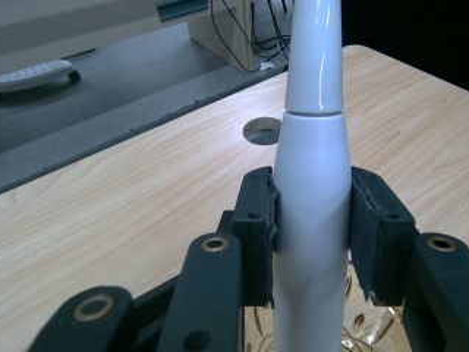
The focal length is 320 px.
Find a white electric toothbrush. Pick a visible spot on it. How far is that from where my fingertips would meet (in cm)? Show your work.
Where the fingertips would meet: at (304, 197), depth ≈ 11.4 cm
White electric toothbrush: at (312, 163), depth ≈ 8.9 cm
Ahead = object depth − fingertip depth = 8.9 − 11.4 = -2.5 cm
Right of the fingertips ≈ 0.0 cm
Down from the fingertips ≈ -1.1 cm
Straight-line distance = √(ahead² + right² + down²) = √((-2.5)² + 0.0² + (-1.1)²) = 2.7 cm
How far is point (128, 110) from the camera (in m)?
1.42
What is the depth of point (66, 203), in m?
0.29
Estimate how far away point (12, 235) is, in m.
0.27
